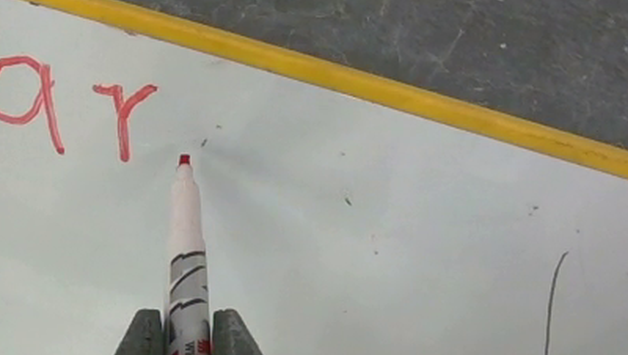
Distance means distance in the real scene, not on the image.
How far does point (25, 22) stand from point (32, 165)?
0.159 ft

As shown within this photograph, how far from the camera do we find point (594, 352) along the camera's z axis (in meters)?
0.22

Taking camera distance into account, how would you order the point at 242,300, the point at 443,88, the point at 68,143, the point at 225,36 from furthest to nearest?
the point at 443,88 > the point at 242,300 > the point at 68,143 > the point at 225,36

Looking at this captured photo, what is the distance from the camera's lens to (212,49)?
180 mm

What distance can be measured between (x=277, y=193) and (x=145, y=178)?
0.04 metres

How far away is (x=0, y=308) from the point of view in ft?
0.81

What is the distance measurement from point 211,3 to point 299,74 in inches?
8.08

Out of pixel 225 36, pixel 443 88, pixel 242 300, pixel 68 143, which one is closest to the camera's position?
pixel 225 36

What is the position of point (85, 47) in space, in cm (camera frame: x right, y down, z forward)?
(-6.3, -3.6, 18.3)

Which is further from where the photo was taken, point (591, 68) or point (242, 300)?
point (591, 68)

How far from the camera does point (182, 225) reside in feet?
0.50

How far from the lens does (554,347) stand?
221 mm

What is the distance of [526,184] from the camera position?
0.628ft

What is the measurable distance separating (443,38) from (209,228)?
0.703 feet

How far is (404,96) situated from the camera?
0.18m

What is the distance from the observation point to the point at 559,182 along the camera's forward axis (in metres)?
0.19

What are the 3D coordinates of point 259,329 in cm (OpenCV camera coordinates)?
(-1.9, 5.3, 23.4)

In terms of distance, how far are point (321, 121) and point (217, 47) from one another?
0.111 ft

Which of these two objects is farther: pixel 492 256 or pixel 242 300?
pixel 242 300

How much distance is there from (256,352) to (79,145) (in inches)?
4.53

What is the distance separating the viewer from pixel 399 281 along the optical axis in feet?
0.70

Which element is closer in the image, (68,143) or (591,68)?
(68,143)

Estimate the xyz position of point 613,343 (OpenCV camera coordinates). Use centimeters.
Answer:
(8.9, 5.1, 21.7)
